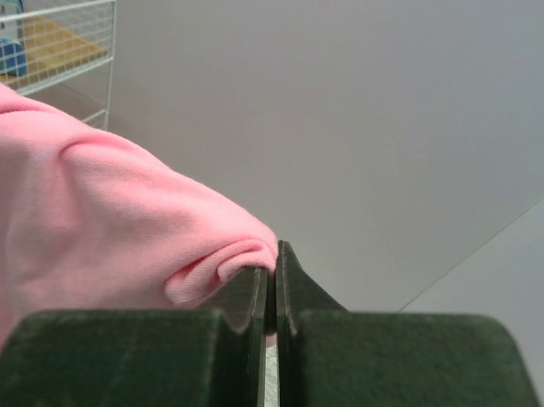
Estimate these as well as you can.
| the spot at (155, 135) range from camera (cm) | 67.7 |
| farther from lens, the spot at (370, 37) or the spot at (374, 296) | spot at (374, 296) |
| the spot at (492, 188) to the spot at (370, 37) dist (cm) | 28.8 |
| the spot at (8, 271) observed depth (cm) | 15.5 |
